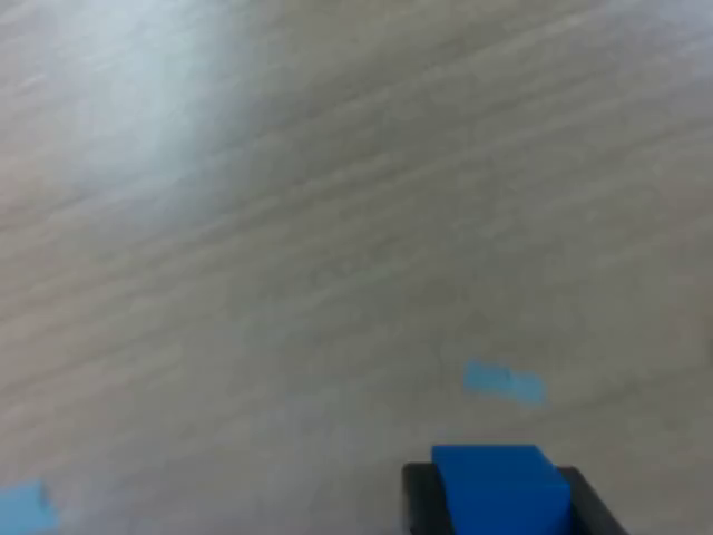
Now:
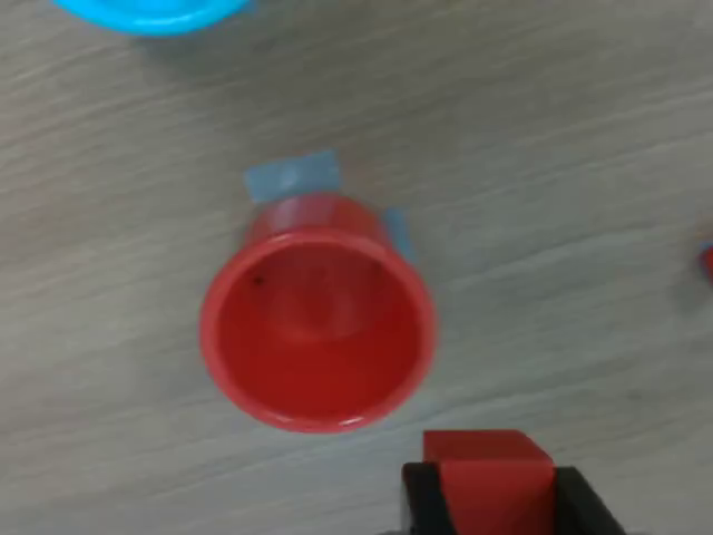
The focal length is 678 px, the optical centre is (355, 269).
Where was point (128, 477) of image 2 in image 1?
out of view
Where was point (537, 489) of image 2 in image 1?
moved
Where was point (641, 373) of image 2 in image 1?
out of view
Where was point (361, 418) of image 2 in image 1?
out of view
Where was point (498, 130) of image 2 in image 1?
out of view
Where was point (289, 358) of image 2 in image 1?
out of view
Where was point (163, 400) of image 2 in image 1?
out of view
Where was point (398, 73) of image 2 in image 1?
out of view
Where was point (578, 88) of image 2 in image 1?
out of view
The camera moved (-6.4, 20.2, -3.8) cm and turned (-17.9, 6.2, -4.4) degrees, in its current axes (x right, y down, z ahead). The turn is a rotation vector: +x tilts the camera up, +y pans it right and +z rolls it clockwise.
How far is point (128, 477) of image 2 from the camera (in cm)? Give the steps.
Same point in image 1: out of view, so can't triangulate
Depth ≈ 38.9 cm
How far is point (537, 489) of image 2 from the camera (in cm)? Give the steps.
Same point in image 1: it moved, so can't triangulate
Depth ≈ 14.4 cm
